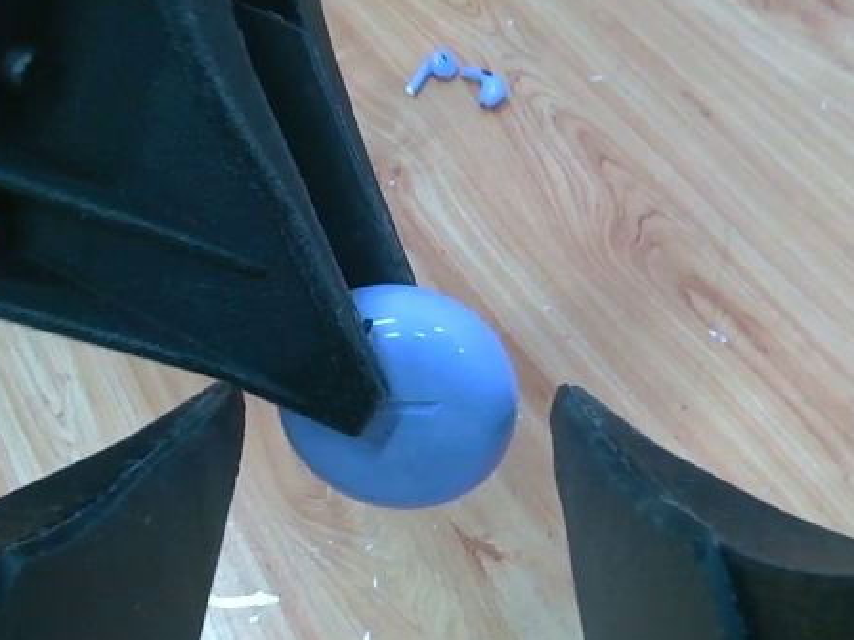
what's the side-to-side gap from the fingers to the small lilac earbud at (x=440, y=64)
1.3 centimetres right
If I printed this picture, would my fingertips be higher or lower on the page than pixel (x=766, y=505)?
Higher
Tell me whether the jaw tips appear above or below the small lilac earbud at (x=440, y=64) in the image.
Below
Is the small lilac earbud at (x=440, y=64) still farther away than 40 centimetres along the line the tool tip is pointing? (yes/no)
No
